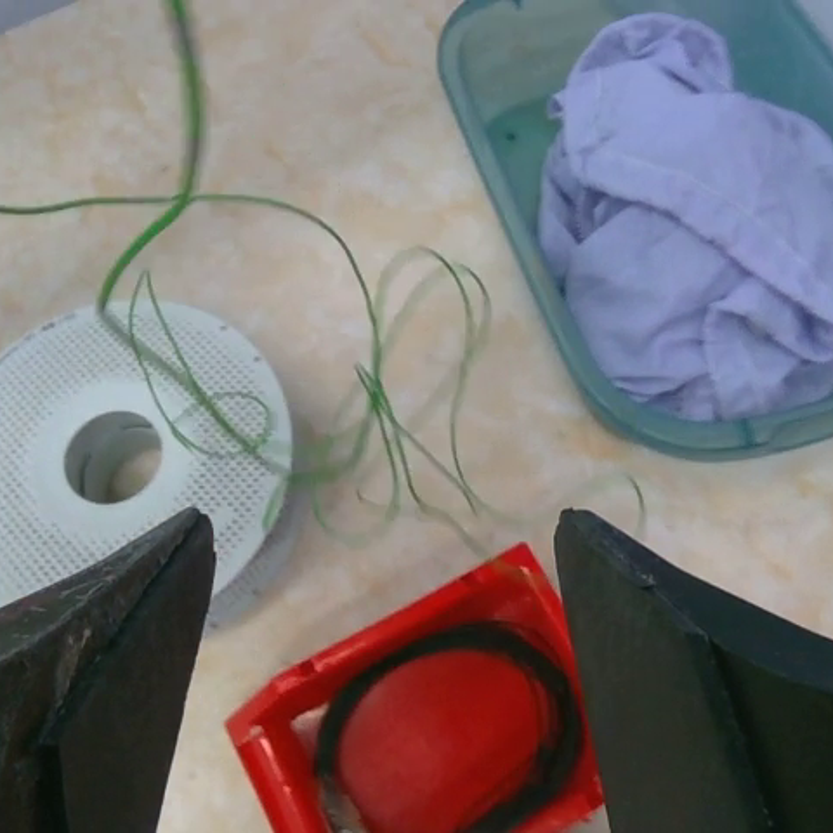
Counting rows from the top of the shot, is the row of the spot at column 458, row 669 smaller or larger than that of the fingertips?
The row number is larger for the spot at column 458, row 669.
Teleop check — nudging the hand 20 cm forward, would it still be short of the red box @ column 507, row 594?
No
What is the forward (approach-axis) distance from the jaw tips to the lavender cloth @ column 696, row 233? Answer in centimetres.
The lavender cloth is 28.9 cm ahead.
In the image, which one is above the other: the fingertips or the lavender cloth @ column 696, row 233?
In the image, the lavender cloth @ column 696, row 233 is above the fingertips.
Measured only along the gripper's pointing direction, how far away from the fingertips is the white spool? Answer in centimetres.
19.5 cm.
